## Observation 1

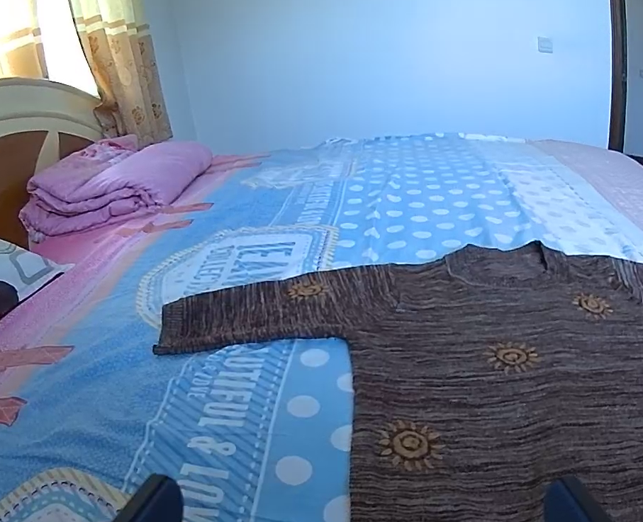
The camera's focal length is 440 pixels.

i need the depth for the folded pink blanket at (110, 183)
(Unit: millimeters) It's about 1075 mm away.
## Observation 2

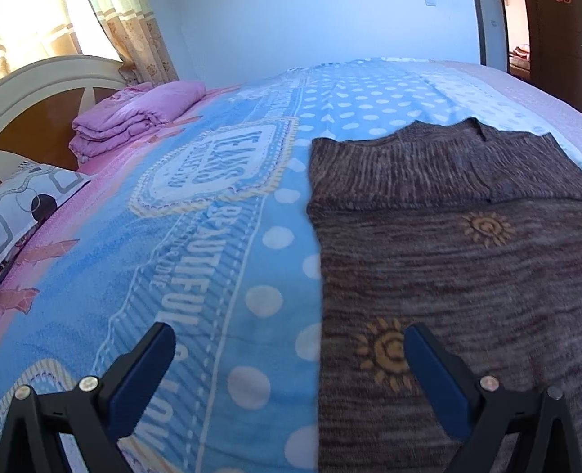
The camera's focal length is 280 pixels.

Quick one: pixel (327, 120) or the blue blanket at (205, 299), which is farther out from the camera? Pixel (327, 120).
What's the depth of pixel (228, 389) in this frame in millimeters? It's roughly 161 mm from the lens.
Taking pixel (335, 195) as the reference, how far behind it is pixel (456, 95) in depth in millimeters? Approximately 230 mm.
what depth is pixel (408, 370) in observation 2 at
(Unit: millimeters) Close to 145 mm.
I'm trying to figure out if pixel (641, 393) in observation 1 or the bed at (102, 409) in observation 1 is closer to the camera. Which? It's pixel (641, 393) in observation 1.
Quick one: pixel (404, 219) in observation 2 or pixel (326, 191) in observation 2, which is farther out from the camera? I think pixel (326, 191) in observation 2.
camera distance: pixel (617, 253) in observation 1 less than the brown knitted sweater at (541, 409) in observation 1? No.
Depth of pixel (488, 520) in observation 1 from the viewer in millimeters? 248 mm.
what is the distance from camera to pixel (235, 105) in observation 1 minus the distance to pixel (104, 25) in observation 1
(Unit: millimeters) Around 1066 mm deeper.
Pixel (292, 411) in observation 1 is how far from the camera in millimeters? That's 381 mm.
